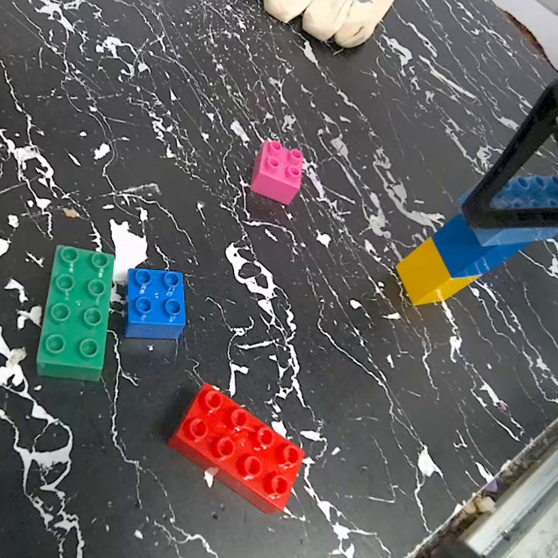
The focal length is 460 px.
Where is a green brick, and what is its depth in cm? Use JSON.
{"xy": [73, 335], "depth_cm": 22.9}
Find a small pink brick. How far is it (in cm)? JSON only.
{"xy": [279, 163], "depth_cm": 32.4}
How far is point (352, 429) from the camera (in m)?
0.28
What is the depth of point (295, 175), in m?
0.32
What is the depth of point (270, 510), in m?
0.23
